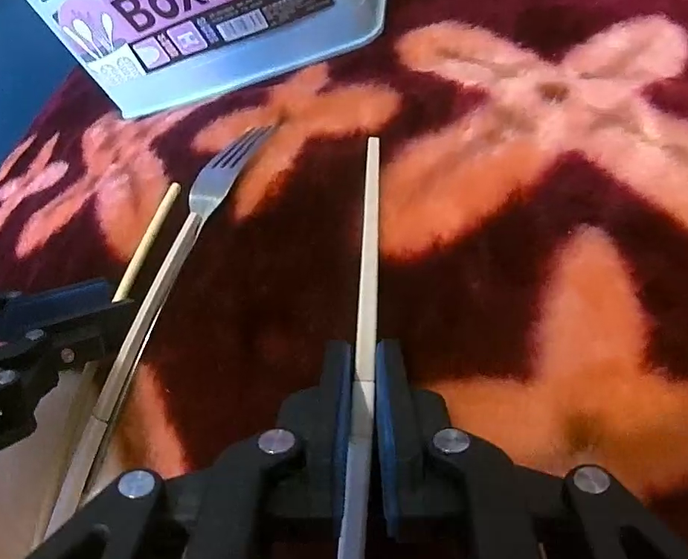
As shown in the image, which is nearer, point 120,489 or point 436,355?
point 120,489

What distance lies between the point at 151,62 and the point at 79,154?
0.090m

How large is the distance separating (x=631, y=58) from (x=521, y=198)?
95 millimetres

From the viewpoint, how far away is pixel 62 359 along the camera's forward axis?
0.134m

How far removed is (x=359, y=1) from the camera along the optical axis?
199 mm

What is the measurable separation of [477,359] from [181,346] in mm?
99

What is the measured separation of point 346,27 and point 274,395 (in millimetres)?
180

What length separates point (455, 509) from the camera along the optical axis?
7.2 cm

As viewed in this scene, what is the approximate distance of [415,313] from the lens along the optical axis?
125 mm

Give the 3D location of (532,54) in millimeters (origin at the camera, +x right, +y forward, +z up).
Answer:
(81, 167, 95)

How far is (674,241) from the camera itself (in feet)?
0.336

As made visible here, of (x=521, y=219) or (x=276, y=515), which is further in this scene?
(x=521, y=219)

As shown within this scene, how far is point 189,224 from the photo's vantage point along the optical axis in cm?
17.4

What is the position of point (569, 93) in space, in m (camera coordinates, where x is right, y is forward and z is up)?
(0.085, 0.146, 0.068)

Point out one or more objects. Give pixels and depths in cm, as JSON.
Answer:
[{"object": "grey-white chopstick", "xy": [370, 243], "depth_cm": 14.0}]

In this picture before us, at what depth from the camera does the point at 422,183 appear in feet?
0.479

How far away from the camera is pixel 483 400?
0.107 meters

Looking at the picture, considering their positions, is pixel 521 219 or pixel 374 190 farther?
pixel 374 190
